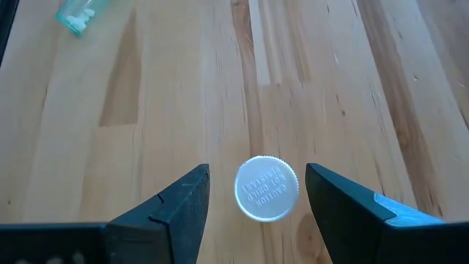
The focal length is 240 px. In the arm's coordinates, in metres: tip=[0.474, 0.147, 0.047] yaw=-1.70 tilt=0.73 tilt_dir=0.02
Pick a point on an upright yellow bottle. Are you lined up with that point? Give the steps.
Upright yellow bottle: pixel (267, 188)
Going straight down, the gripper lands at: (262, 172)
Error right in the picture ≈ 0.003 m
Error up in the picture ≈ -0.009 m
Picture right, in the arm's axes = (cos(yaw), sin(yaw)) = (cos(-1.70), sin(-1.70)) = (-0.129, -0.992)
Picture up, in the arm's axes = (-sin(yaw), cos(yaw)) = (0.992, -0.129)
Move = error right × picture right + error up × picture up = 0.003 × (-0.129, -0.992) + (-0.009) × (0.992, -0.129) = (-0.009, -0.002) m
New position = tip + move = (0.474, 0.147) + (-0.009, -0.002) = (0.465, 0.145) m
Distance to move = √((-0.009)² + (-0.002)²) = 0.009 m
Lined up (within 0.02 m)? 0.009 < 0.02, so yes
